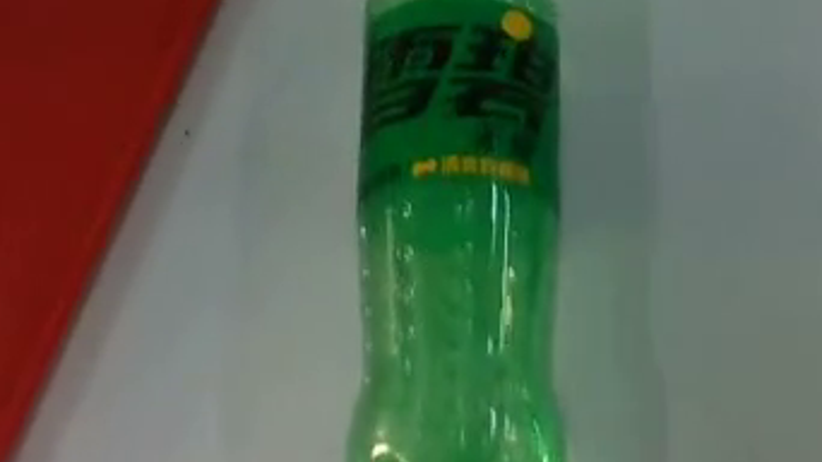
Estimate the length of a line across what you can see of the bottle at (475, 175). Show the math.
Physical size: about 6.0 cm
Edge pixels: (359, 175), (558, 175)
Size in the image = 558 - 359 = 199 px
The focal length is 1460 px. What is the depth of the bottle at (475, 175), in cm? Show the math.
Depth = focal length * physical size / size in the image = 1460 * 6.0 / 199 = 44.0 cm
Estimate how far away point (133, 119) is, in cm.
49.6
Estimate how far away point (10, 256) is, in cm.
48.2
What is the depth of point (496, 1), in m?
0.45
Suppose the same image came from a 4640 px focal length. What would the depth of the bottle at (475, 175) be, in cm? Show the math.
Depth = focal length * physical size / size in the image = 4640 * 6.0 / 199 = 139.9 cm
